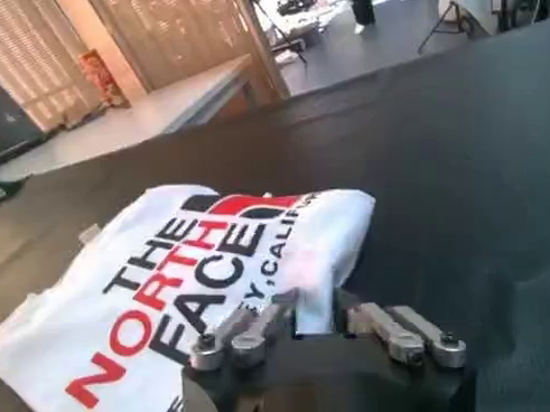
> Is the clothes located at (185, 270) nearer the camera than point (450, 29), or is it the reverse?
a. point (450, 29)
b. the clothes located at (185, 270)
b.
> In terms of depth, which comes first from the camera: point (418, 73) or point (160, 127)?
a. point (160, 127)
b. point (418, 73)
b.
> How far back from the lens is point (463, 223)?
a. 143 mm
b. 235 mm
c. 87 mm
d. 386 mm
b.
> Which sits further from the lens, point (117, 45) or point (54, 150)?
a. point (117, 45)
b. point (54, 150)
a.
> Give me the depth of point (242, 245).
a. 259 mm
b. 151 mm
c. 446 mm
d. 766 mm
a.
